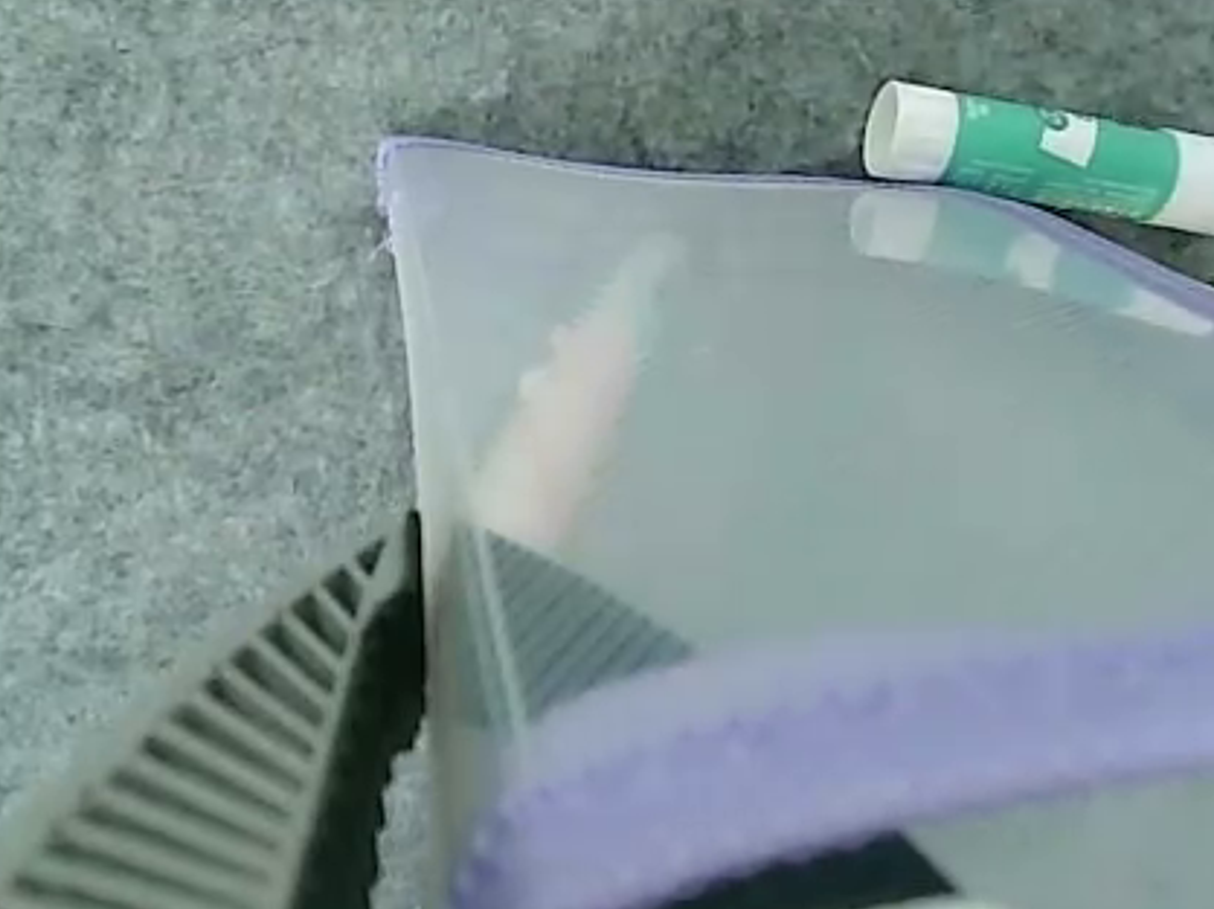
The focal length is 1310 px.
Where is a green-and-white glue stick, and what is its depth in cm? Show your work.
Position in the image: (1044, 155)
Opposite edges: (1061, 206), (1077, 115)
Span in pixels = sqrt((1077 - 1061)^2 + (206 - 115)^2) = 92 px
Actual span: about 1.9 cm
Distance = focal length * actual span / span in pixels = 1310 * 1.9 / 92 = 27.1 cm
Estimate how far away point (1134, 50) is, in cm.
28.6
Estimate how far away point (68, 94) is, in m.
0.264
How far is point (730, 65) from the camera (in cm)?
27.7
